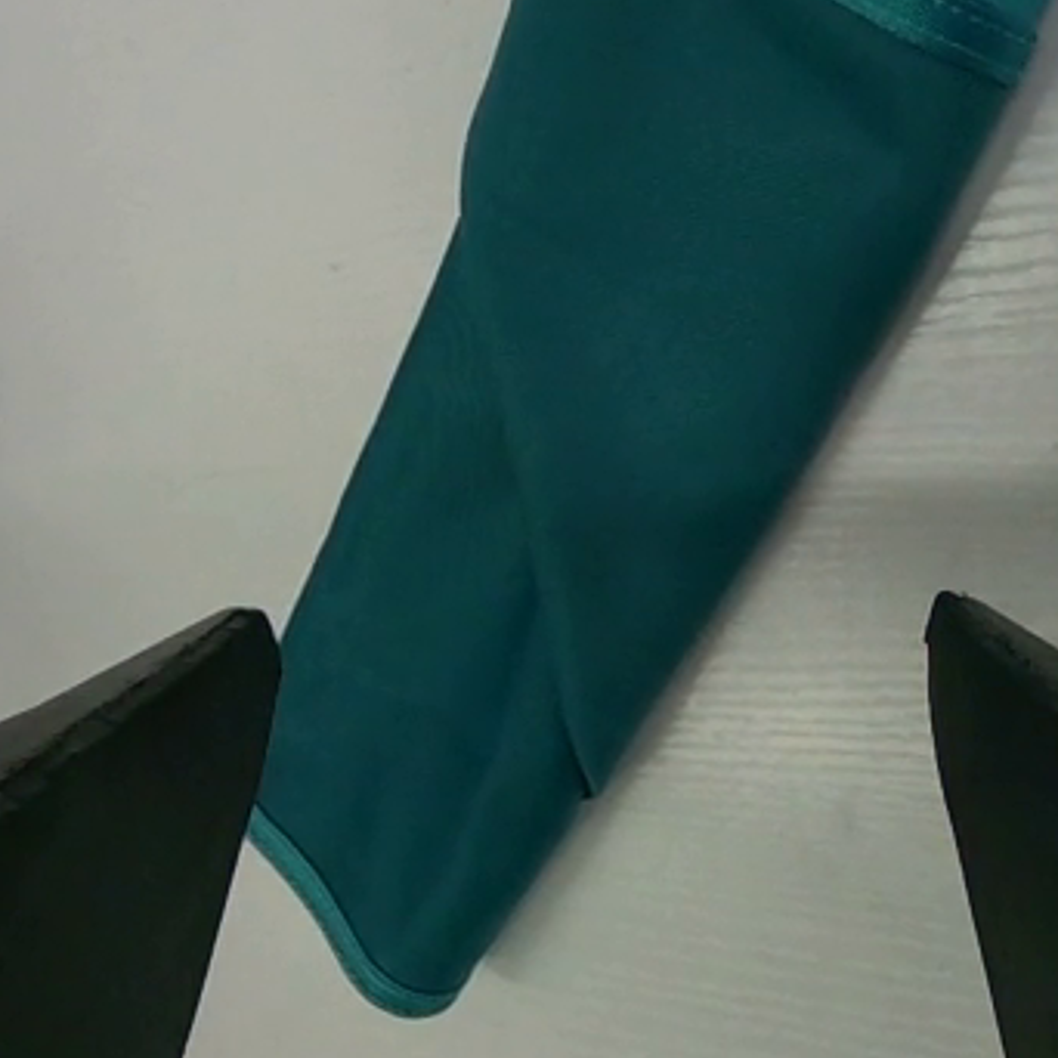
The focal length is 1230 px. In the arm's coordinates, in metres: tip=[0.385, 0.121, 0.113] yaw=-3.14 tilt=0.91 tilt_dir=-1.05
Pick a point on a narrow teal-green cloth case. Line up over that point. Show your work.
Narrow teal-green cloth case: pixel (768, 44)
Spot straight below the gripper: (866, 530)
Error right in the picture ~ -0.007 m
Error up in the picture ~ 0.081 m
Picture right, in the arm's axes = (cos(yaw), sin(yaw)) = (cos(-3.14), sin(-3.14)) = (-1.000, -0.002)
Picture up, in the arm's axes = (-sin(yaw), cos(yaw)) = (0.002, -1.000)
Move = error right * picture right + error up * picture up = -0.007 * (-1.000, -0.002) + 0.081 * (0.002, -1.000) = (0.007, -0.081) m
Target = tip + move = (0.385, 0.121) + (0.007, -0.081) = (0.392, 0.040) m
Length of the move = sqrt(0.007**2 + (-0.081)**2) = 0.081 m
Lined up before the move (within 0.02 m)? 0.081 >= 0.02, so no
